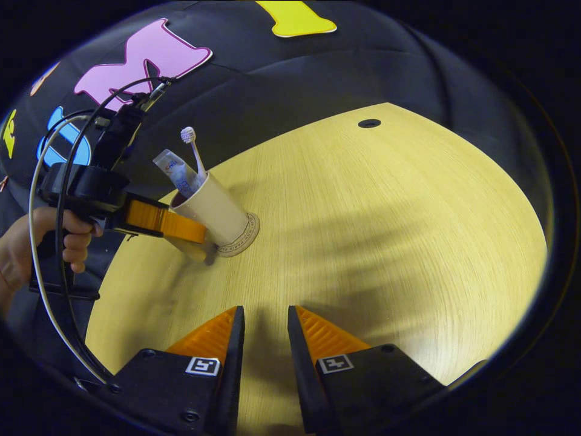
Q1. Pick the nearer of the cup near x=218, y=208 and the round coaster near x=245, y=237.
A1. The cup.

Q2. What is the distance between the camera and the spot at pixel x=364, y=90, in centimeters?
A2. 38.8cm.

Q3. Who's closer to the camera, the round pale wooden table near x=382, y=230 or the spot at pixel x=292, y=208?
A3. The round pale wooden table near x=382, y=230.

Q4. The spot at pixel x=169, y=305 or the spot at pixel x=389, y=219, which one's closer?
A4. The spot at pixel x=389, y=219.

